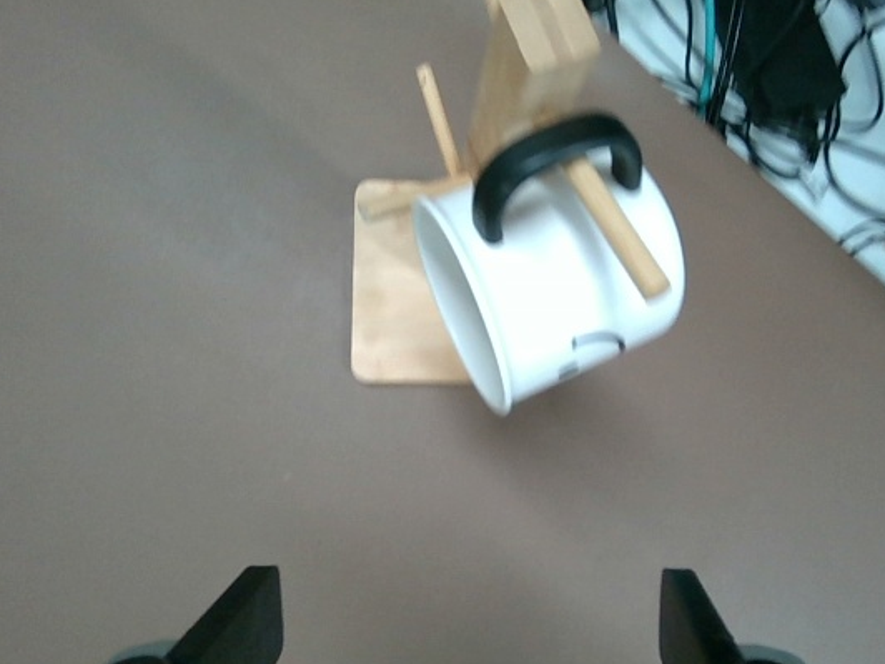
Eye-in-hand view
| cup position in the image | <548, 287> |
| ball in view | No. |
